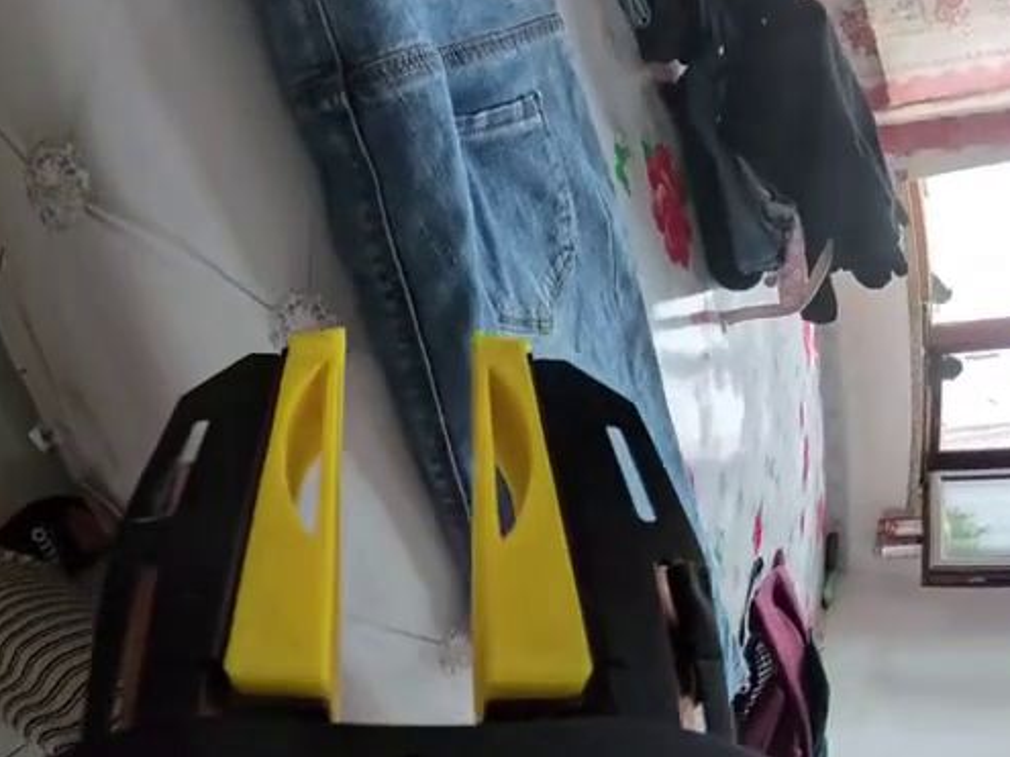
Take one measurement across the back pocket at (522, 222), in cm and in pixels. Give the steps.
Real size ≈ 15.5 cm
Edges: (507, 103), (537, 334)
Size in pixels = √((537 − 507)² + (334 − 103)²) = 233 px
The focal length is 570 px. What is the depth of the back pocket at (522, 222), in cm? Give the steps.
Distance from the camera = focal length × real size ÷ size in pixels = 570 × 15.5 ÷ 233 = 37.9 cm
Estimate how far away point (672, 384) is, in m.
0.628
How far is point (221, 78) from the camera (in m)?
0.233
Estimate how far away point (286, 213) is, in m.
0.255
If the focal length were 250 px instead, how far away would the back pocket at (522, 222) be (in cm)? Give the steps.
Distance from the camera = focal length × real size ÷ size in pixels = 250 × 15.5 ÷ 233 = 16.6 cm
